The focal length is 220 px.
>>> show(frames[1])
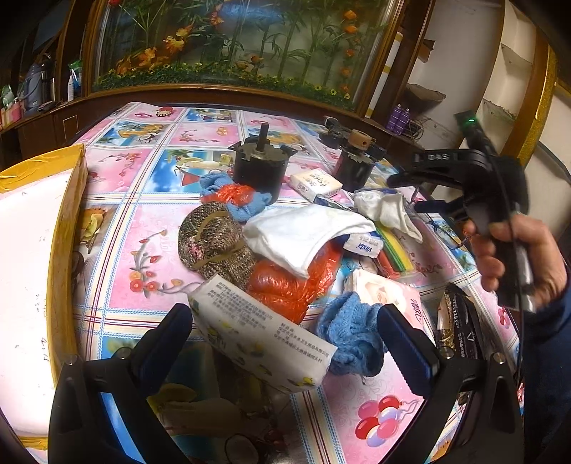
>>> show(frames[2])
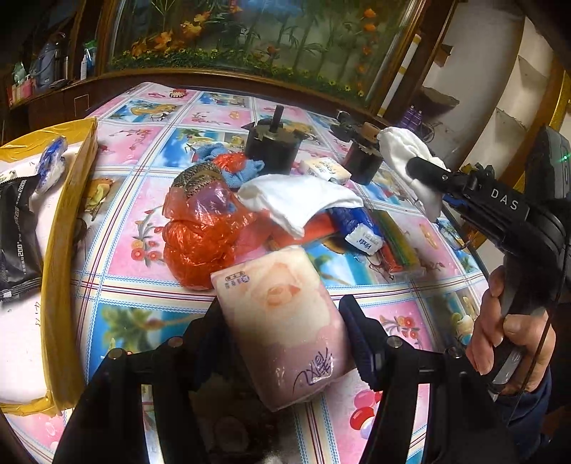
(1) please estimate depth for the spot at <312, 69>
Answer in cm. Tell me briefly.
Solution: 105.6 cm, roughly.
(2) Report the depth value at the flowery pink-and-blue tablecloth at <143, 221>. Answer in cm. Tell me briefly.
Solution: Roughly 16.2 cm.
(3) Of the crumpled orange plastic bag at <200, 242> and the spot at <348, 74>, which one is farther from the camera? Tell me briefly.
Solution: The spot at <348, 74> is farther.
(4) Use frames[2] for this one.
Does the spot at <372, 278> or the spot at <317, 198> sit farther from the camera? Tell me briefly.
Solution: The spot at <372, 278>, I'd say.
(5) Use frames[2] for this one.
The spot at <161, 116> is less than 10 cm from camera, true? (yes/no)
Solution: no
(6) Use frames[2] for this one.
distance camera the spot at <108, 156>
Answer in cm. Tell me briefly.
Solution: The spot at <108, 156> sits about 20.0 cm away.
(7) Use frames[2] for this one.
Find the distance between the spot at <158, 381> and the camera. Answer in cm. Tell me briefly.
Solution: About 5.2 cm.
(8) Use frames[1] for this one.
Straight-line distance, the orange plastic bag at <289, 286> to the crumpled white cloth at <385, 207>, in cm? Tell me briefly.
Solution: 16.7 cm
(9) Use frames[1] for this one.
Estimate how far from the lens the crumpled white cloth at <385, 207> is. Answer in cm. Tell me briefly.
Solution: The camera is 23.3 cm from the crumpled white cloth at <385, 207>.
